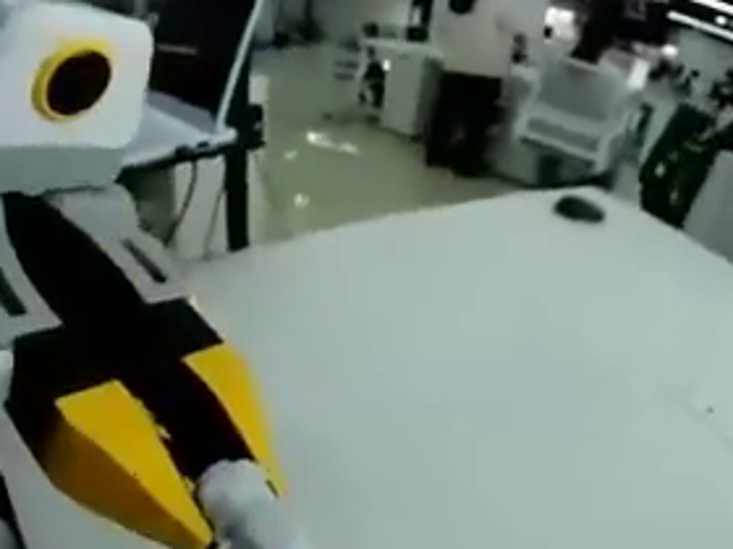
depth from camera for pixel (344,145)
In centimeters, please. around 405.7 cm
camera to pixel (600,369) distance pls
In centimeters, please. around 53.7 cm
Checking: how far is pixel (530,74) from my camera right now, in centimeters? around 323.5 cm
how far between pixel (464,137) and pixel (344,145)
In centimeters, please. around 94.2 cm
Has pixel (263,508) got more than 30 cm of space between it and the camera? no
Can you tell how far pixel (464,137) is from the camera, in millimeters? around 3549 mm
